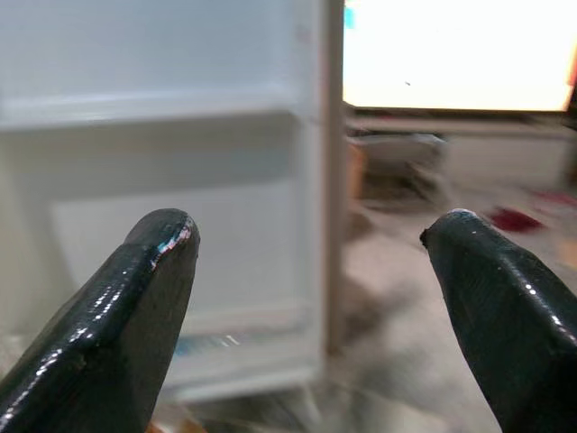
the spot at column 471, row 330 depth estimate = 8 centimetres
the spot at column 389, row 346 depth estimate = 89 centimetres
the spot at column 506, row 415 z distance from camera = 7 centimetres
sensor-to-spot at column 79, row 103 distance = 32 centimetres
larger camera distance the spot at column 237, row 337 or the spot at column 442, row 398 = the spot at column 442, row 398
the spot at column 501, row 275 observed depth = 7 centimetres
